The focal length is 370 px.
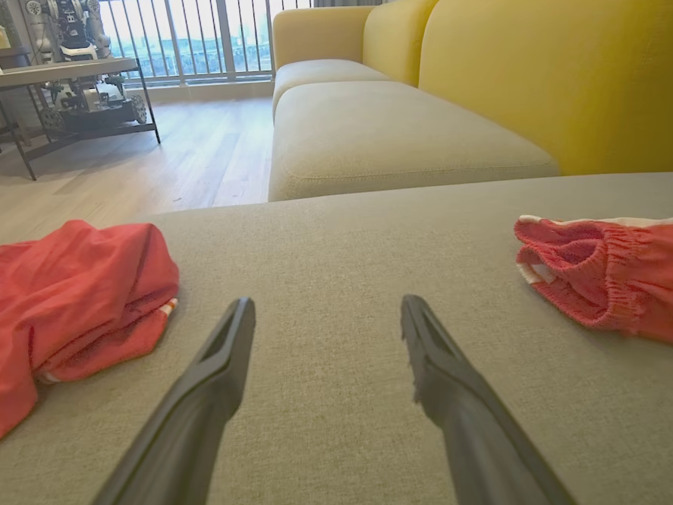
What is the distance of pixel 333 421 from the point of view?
21.3 cm

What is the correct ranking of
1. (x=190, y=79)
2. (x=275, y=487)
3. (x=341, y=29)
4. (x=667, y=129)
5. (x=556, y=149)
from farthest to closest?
(x=190, y=79), (x=341, y=29), (x=556, y=149), (x=667, y=129), (x=275, y=487)

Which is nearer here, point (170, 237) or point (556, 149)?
point (170, 237)

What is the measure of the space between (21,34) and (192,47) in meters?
1.170

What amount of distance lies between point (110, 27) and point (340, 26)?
199.2 centimetres

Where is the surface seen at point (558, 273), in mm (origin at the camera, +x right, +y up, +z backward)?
(158, -15, -268)

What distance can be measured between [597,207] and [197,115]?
102.89 inches

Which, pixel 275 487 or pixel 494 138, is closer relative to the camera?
pixel 275 487

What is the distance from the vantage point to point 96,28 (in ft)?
6.784

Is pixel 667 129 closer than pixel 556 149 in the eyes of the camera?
Yes

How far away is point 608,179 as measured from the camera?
19.69 inches

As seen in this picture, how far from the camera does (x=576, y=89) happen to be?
0.682m

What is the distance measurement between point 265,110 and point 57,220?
1.644 m

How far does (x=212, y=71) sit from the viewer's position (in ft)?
10.133

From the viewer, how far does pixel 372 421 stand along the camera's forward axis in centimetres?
21.2

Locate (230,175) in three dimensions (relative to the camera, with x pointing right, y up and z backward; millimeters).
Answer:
(-454, 331, -1568)

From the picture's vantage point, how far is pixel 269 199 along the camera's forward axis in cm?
73.1

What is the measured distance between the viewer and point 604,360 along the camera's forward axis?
0.788 feet

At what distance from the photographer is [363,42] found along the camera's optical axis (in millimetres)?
2249

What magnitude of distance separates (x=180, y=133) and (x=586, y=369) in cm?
234.5

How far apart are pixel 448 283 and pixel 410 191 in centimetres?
19.9

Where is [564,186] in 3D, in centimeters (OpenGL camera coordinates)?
(28.8, 8.4, -47.6)

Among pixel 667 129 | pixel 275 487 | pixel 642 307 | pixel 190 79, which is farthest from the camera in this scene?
pixel 190 79
